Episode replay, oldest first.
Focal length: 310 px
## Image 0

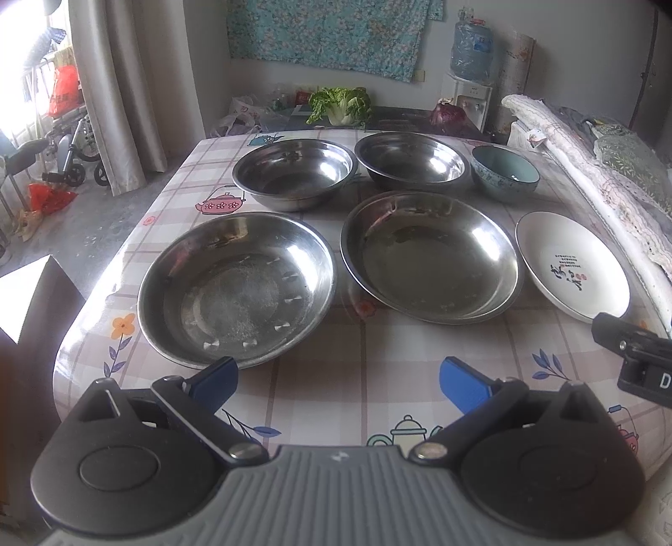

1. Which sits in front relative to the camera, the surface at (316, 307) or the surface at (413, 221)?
surface at (316, 307)
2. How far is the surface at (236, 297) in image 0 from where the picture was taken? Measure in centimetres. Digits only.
29.9
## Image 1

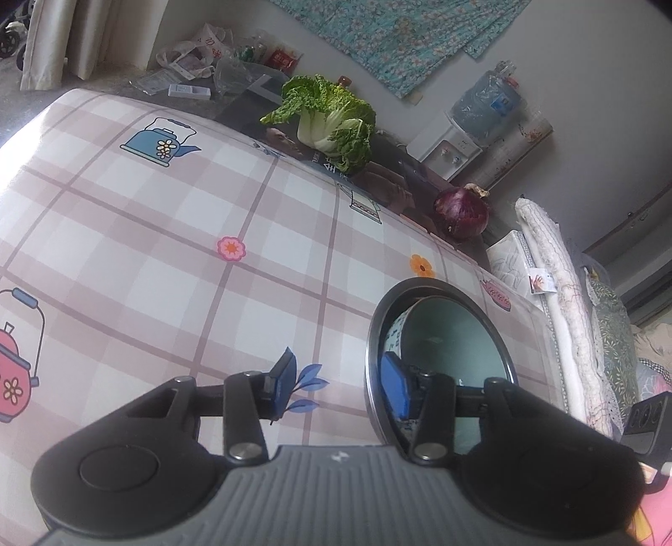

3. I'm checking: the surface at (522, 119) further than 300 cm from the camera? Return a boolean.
False
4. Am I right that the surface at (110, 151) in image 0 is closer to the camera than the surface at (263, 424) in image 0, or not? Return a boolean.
False
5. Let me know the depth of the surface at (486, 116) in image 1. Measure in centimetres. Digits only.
136.6
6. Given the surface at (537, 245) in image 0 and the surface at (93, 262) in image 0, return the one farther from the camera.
surface at (93, 262) in image 0
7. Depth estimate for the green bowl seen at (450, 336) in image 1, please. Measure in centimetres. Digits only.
21.9
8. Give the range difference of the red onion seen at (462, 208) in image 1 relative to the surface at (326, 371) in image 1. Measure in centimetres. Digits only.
26.0
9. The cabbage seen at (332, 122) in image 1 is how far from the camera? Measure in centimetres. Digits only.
37.9
